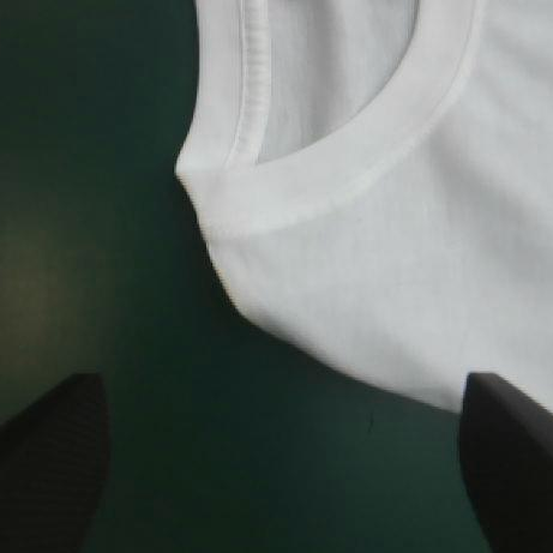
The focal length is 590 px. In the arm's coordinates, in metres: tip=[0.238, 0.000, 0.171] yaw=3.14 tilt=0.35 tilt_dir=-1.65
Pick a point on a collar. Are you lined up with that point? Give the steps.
Collar: pixel (360, 157)
Spot straight below the gripper: (280, 341)
Error right in the picture ≈ 0.032 m
Error up in the picture ≈ 0.067 m
Picture right, in the arm's axes = (cos(yaw), sin(yaw)) = (cos(3.14), sin(3.14)) = (-1.000, 0.002)
Picture up, in the arm's axes = (-sin(yaw), cos(yaw)) = (-0.002, -1.000)
Move = error right × picture right + error up × picture up = 0.032 × (-1.000, 0.002) + 0.067 × (-0.002, -1.000) = (-0.032, -0.067) m
Target = tip + move = (0.238, 0.000) + (-0.032, -0.067) = (0.206, -0.067) m
Distance to move = √((-0.032)² + (-0.067)²) = 0.074 m
Lined up (within 0.02 m)? 0.074 ≥ 0.02, so no
